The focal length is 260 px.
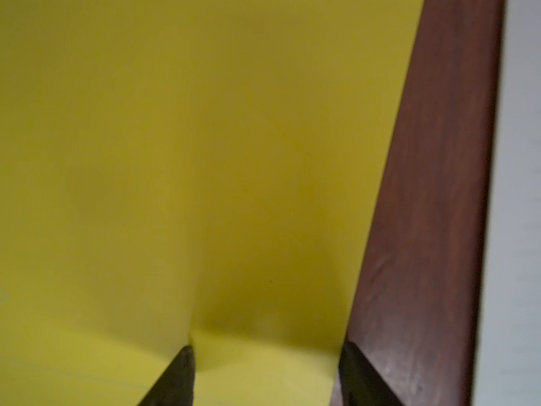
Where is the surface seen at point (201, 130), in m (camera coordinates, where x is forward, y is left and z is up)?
(0.091, 0.024, 0.023)

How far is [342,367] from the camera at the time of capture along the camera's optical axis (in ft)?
0.294

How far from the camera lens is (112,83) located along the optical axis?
0.296 ft

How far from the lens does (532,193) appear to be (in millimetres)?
81

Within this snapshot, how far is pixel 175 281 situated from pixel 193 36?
0.082 meters

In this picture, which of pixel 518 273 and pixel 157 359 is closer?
pixel 518 273

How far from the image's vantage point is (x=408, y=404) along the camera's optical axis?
9.8 centimetres

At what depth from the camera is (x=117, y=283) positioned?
0.344 ft

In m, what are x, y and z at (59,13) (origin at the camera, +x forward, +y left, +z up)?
(0.087, 0.070, 0.059)

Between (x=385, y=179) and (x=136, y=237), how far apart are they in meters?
0.093

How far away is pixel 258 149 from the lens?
90mm

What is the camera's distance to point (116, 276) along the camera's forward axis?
10.4 centimetres

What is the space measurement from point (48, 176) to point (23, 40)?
0.044 m

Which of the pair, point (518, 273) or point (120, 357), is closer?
point (518, 273)

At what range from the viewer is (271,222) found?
0.094 m

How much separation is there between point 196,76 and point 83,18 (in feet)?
0.136

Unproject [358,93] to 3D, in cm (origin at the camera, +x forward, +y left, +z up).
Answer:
(8.2, -2.8, 3.2)

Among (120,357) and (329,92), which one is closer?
(329,92)

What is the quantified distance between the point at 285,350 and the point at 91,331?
82 millimetres

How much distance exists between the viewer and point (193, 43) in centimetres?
8.5

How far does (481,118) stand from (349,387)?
0.088 meters
